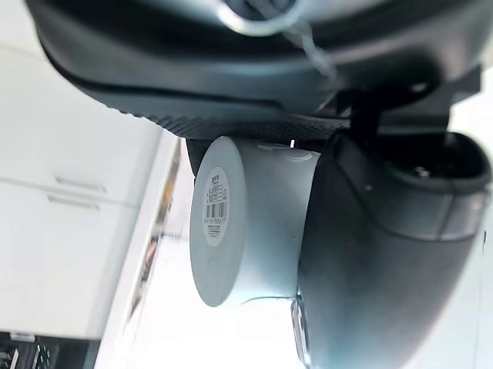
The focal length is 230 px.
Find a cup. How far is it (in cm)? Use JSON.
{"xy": [270, 223], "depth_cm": 7.0}
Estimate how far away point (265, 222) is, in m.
0.07
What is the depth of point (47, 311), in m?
0.64
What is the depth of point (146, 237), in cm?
69.7
